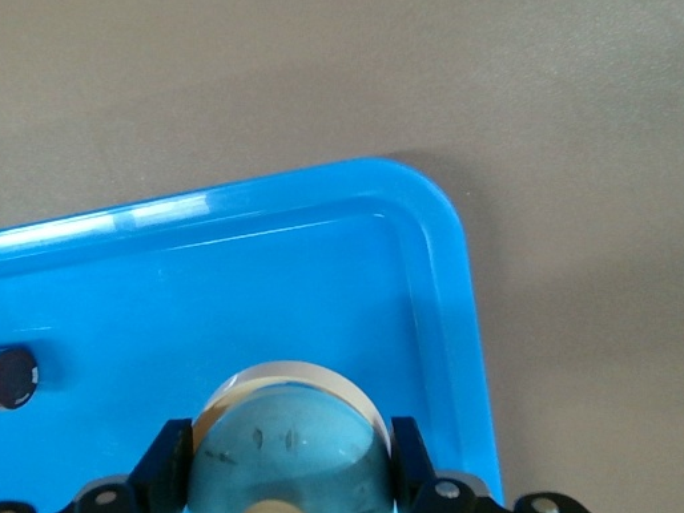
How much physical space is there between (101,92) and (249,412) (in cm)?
17.2

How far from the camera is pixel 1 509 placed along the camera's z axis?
0.336 ft

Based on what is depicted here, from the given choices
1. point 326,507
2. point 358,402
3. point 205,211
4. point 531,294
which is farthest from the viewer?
point 531,294

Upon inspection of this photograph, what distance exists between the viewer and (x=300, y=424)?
13.6 centimetres

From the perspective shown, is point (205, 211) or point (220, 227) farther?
point (220, 227)

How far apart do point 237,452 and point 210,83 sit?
0.159m

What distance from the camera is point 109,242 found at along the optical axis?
8.14 inches

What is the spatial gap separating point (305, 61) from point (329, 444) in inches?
6.09

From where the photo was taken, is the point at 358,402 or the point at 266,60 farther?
the point at 266,60

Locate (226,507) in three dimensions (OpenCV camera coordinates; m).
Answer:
(-0.029, 0.063, 0.129)

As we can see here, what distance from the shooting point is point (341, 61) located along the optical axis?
0.214 m

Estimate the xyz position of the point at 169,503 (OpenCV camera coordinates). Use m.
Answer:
(-0.044, 0.063, 0.130)

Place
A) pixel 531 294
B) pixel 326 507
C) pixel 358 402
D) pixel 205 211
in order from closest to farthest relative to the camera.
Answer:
1. pixel 326 507
2. pixel 358 402
3. pixel 205 211
4. pixel 531 294

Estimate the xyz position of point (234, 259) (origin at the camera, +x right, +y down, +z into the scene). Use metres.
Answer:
(-0.049, 0.001, 0.234)

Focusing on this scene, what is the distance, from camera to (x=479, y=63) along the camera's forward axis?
0.678 ft

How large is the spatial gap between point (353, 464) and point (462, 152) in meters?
0.135

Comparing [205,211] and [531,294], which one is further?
[531,294]

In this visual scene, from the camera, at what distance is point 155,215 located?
0.664ft

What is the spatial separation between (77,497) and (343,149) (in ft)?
0.523

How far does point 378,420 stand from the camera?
158mm

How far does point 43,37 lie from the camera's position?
228 mm

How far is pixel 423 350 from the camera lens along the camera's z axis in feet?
0.744

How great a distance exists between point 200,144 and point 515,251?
0.478ft
